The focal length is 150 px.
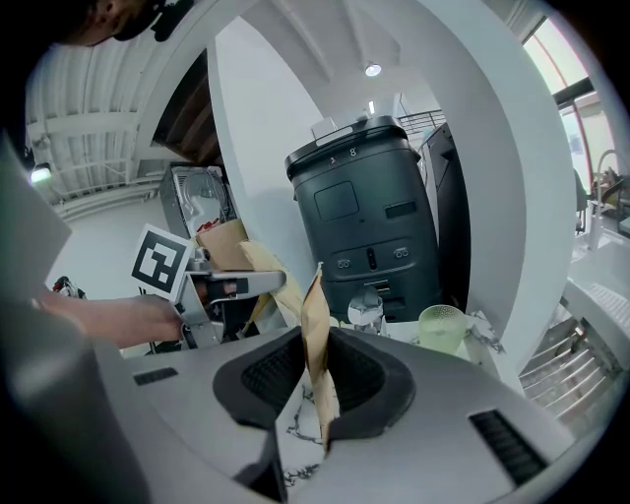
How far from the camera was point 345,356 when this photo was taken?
7.5cm

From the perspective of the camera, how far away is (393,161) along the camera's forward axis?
43.9 cm

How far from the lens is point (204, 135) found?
125.8 cm

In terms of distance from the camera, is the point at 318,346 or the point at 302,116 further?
the point at 302,116

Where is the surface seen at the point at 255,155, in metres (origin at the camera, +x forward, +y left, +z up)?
(0.642, 0.311, 0.492)

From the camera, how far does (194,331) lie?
5.10 inches

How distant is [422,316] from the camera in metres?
0.215

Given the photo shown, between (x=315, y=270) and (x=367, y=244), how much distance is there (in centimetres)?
50.2

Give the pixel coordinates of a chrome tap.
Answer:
[367,308]

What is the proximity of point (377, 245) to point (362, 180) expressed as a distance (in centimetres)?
24.4

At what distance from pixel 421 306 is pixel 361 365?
0.681 metres

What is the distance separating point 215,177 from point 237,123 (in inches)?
39.03

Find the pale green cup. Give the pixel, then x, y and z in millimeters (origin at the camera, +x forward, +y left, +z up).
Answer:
[442, 328], at (199, -222, -135)

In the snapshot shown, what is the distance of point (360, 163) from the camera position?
1.536ft

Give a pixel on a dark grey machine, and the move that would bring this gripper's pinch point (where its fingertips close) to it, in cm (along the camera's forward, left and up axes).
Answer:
(369, 217), offset (40.9, -19.8, 18.1)

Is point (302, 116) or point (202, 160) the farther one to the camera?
point (202, 160)

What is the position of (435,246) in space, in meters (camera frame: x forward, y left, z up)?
(0.508, -0.479, 0.023)

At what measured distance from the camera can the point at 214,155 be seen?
1.548 meters

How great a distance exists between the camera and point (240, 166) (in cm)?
56.0

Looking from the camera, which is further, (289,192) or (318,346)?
(289,192)
